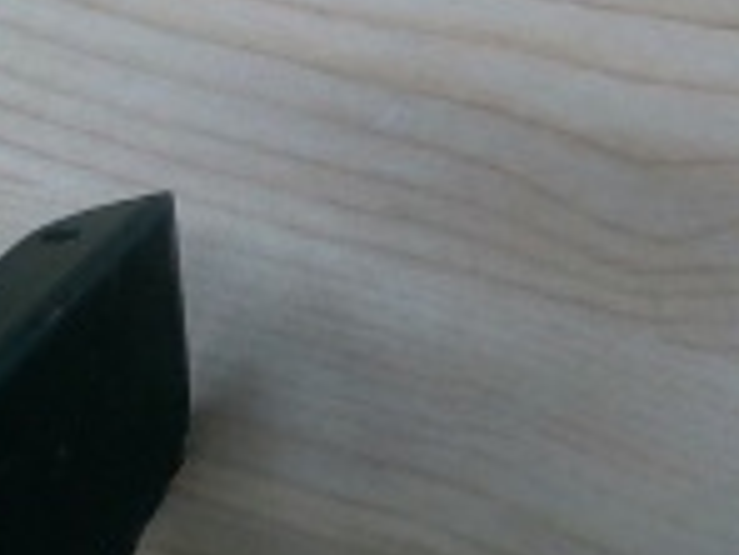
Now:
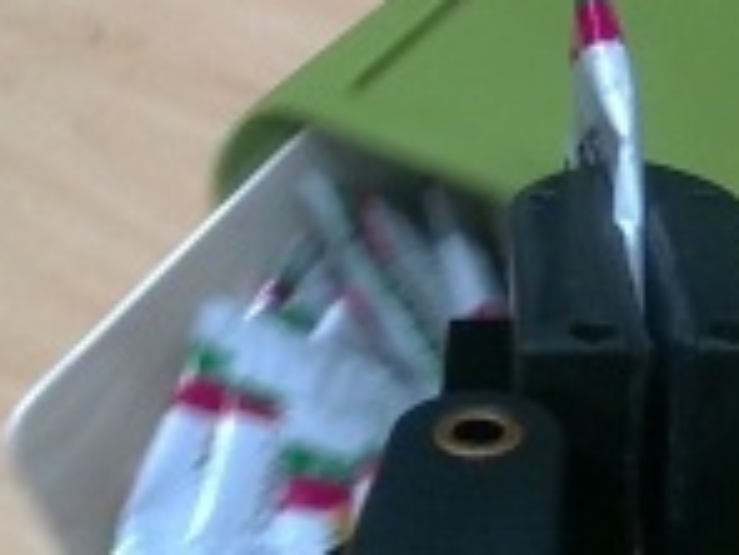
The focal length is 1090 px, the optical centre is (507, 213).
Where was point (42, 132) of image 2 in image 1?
out of view
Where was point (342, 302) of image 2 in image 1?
out of view
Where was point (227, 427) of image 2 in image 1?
out of view
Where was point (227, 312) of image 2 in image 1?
out of view
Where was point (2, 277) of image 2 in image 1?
out of view
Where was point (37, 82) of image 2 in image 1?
out of view
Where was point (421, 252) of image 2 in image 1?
out of view
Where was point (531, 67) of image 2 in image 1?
out of view
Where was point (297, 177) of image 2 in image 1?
out of view
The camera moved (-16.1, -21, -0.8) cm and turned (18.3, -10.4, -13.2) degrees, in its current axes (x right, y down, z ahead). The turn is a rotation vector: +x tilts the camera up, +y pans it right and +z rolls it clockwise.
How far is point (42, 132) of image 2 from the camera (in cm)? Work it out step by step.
Match in image 1: out of view, so can't triangulate
Estimated depth ≈ 41.9 cm
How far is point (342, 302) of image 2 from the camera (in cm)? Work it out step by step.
Match in image 1: out of view, so can't triangulate
Estimated depth ≈ 23.0 cm
